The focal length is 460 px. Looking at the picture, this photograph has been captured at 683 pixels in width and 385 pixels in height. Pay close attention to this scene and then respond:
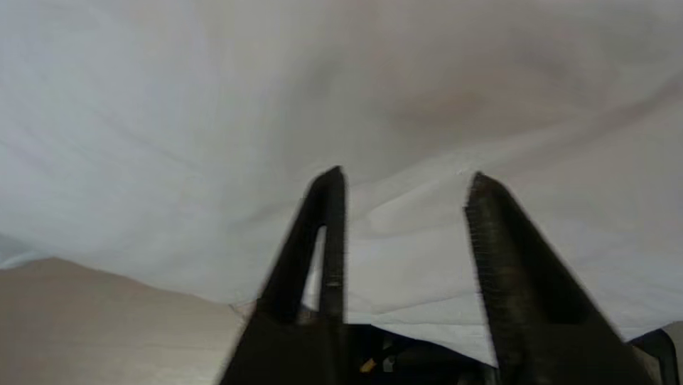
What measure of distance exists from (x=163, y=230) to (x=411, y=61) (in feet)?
0.448

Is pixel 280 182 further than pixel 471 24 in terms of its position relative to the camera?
Yes

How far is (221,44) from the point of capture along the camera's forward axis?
0.162 metres

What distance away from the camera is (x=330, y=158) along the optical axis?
20.0cm

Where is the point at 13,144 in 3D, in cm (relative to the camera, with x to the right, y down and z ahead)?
(-12.6, -1.8, 18.4)

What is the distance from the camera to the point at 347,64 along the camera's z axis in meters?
0.169

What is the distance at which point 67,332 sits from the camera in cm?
145.9

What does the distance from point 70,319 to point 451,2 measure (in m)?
1.624

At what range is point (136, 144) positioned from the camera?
18.2 centimetres

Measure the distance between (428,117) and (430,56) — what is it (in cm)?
2.8

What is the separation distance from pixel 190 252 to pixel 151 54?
0.359 feet

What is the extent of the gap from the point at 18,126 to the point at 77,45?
0.146ft

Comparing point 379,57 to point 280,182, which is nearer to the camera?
point 379,57

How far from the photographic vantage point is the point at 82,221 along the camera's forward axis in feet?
0.682

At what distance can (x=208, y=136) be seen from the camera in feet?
0.603

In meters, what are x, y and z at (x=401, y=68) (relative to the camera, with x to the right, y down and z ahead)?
(0.023, -0.046, 0.171)

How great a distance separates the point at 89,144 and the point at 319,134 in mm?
88

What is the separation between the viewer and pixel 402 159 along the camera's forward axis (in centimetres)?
20.4

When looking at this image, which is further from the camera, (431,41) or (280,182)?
(280,182)

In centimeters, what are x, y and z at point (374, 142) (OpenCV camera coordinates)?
(1.5, -2.1, 19.6)

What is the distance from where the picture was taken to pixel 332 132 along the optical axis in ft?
0.625
